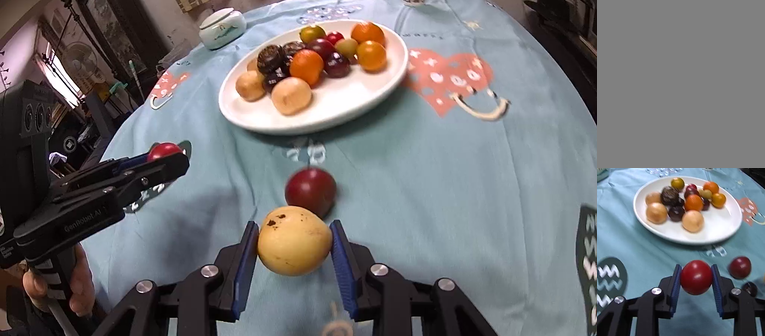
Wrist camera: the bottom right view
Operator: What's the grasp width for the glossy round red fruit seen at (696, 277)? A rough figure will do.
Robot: 1 inch
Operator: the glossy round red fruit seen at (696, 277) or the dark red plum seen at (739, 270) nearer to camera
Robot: The glossy round red fruit
